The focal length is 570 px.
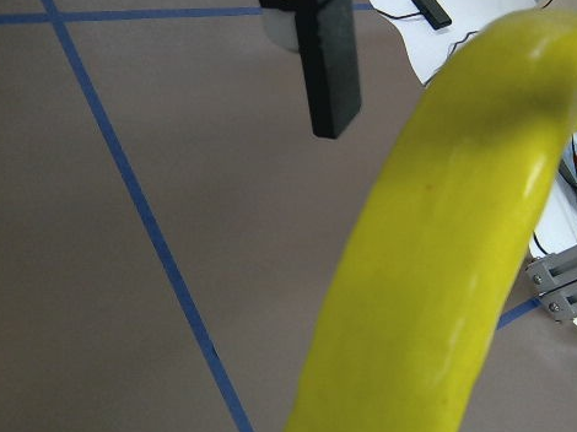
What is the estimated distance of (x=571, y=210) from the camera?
3.011ft

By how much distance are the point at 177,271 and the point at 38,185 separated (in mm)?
115

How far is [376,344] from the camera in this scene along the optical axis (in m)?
0.115

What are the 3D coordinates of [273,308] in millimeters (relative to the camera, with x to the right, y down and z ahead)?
(-12, 73, 444)

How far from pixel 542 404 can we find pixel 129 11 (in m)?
0.530

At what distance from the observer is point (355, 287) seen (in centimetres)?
12.1

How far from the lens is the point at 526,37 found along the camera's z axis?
0.127 metres

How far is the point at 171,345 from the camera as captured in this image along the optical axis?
1.279ft

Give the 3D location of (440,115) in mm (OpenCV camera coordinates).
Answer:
(33, -22, 126)

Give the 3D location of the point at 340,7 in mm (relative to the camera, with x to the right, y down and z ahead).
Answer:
(22, -87, 239)

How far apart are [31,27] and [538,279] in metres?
0.539

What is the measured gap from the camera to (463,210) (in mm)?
116

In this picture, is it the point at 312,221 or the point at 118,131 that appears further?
the point at 312,221

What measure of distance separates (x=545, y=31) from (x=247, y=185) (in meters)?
0.371

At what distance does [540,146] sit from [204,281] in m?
0.332

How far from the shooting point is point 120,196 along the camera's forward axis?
1.387 feet

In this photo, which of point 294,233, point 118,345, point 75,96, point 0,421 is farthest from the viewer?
point 294,233

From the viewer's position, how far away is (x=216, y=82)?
52.4cm

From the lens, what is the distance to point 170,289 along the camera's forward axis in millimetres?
409

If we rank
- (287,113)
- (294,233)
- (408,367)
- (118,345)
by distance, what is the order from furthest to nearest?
(287,113), (294,233), (118,345), (408,367)

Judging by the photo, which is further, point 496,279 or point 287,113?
point 287,113

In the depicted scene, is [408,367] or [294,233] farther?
[294,233]

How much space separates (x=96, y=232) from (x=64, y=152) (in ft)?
0.220
